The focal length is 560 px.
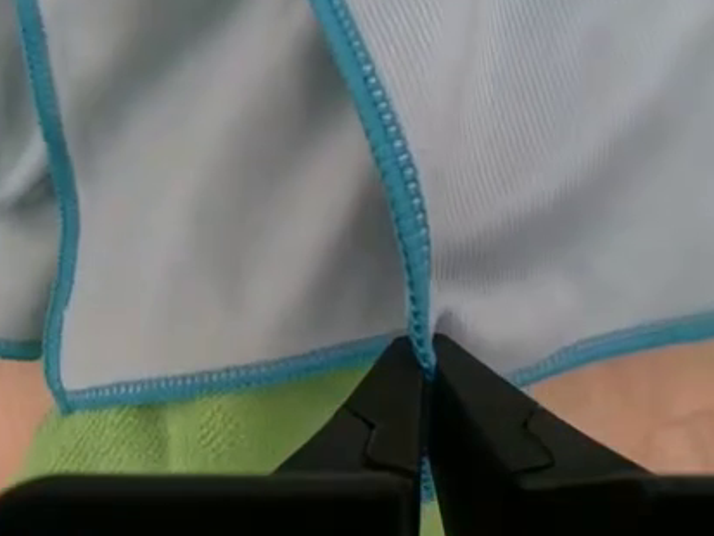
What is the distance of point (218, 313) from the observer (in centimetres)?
15.8

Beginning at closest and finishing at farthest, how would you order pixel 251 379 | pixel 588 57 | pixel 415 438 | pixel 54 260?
1. pixel 415 438
2. pixel 588 57
3. pixel 251 379
4. pixel 54 260

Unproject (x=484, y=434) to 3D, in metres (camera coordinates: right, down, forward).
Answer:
(0.015, 0.020, 0.067)

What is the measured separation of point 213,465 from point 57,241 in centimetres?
8.8

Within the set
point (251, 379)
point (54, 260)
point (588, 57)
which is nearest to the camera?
point (588, 57)

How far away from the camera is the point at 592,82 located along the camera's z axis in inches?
5.12

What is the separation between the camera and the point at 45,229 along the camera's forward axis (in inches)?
7.03

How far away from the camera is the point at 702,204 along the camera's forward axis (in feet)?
0.465

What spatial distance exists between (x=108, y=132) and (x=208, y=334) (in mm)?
65

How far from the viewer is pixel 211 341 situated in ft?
0.518

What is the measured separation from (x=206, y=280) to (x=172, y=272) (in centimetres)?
1.0

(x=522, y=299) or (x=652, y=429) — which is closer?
(x=522, y=299)

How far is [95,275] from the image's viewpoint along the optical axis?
6.44 inches

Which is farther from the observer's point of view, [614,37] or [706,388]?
[706,388]

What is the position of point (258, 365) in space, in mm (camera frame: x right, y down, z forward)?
(-27, 27, 156)

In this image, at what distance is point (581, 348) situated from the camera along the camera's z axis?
0.145m

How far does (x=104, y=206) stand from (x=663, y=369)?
170 mm

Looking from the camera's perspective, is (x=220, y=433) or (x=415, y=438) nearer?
(x=415, y=438)

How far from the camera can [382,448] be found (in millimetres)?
63

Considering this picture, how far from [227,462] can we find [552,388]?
9.6 cm

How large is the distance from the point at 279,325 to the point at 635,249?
9.7 centimetres

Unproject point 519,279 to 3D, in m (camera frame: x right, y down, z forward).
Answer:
(0.041, 0.003, 0.139)

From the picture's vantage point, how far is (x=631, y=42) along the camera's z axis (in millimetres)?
130
